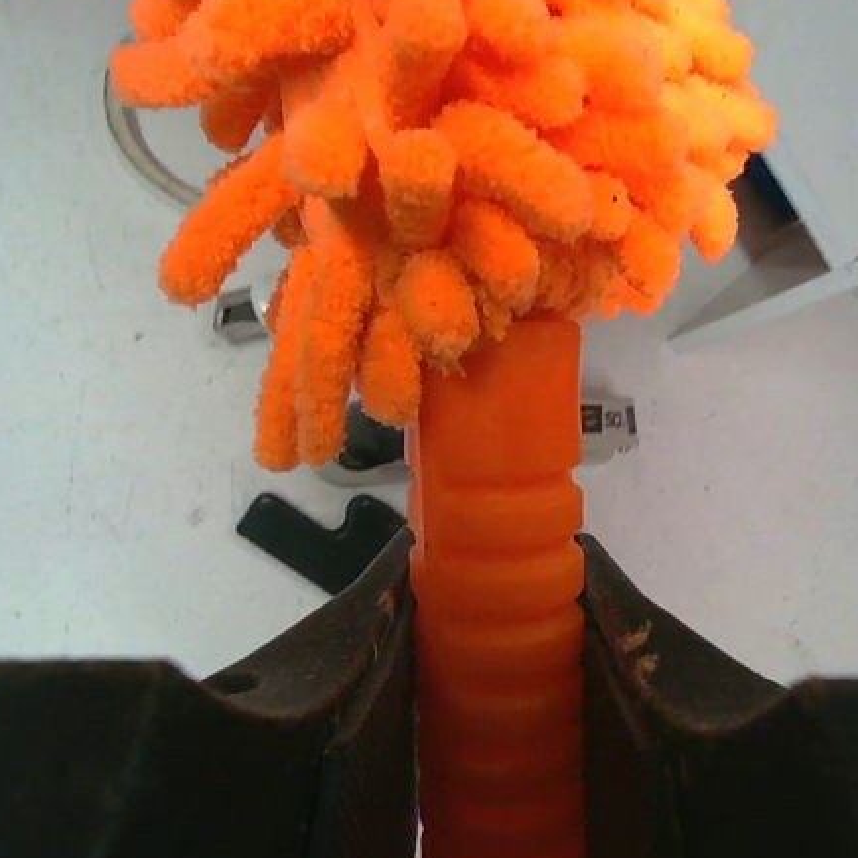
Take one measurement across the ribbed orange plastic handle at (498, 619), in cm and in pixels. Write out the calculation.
Actual span ~ 2.2 cm
Opposite edges: (418, 620), (580, 618)
Span in the image = sqrt((580 - 418)**2 + (620 - 618)**2) = 162 px
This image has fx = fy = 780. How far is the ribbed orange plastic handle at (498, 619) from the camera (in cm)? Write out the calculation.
Distance = focal length * actual span / span in the image = 780 * 2.2 / 162 = 10.6 cm
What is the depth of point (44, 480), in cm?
28.1
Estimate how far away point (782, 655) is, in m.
0.437
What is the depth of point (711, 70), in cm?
10.8
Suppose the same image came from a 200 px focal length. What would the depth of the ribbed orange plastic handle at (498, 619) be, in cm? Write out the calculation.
Distance = focal length * actual span / span in the image = 200 * 2.2 / 162 = 2.7 cm
